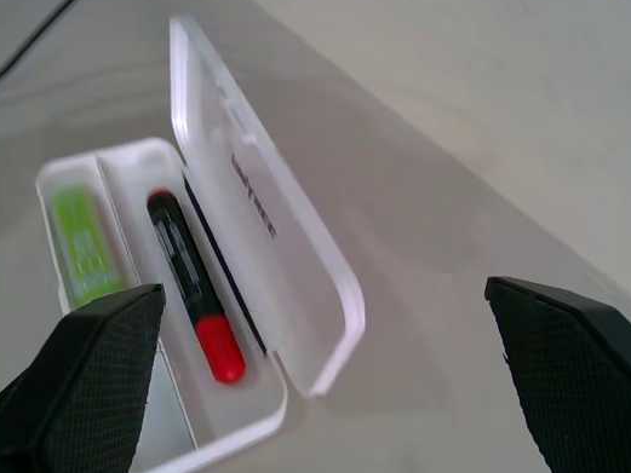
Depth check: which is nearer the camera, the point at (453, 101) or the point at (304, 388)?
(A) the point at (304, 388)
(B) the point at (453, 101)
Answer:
A
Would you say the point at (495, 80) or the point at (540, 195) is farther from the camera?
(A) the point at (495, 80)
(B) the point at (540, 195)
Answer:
A
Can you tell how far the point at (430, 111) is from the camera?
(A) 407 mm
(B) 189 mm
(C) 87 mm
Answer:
A
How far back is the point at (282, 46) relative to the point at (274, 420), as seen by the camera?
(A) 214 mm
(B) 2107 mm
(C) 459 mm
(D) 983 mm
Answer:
A
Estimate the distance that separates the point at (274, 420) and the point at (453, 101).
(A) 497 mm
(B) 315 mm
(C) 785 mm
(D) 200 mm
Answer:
B
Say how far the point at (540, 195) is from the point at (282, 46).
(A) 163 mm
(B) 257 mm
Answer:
B
